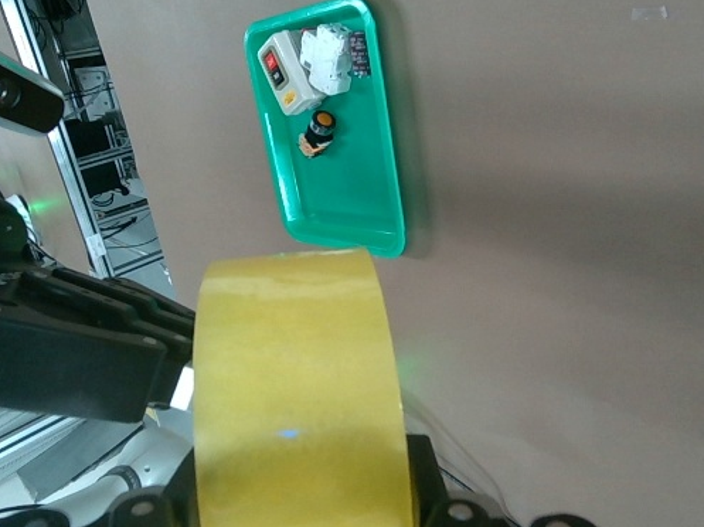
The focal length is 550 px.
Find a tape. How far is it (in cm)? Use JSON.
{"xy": [298, 404], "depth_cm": 12.6}
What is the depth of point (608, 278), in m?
0.573
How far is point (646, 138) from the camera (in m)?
0.495
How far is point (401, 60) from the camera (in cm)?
65.7
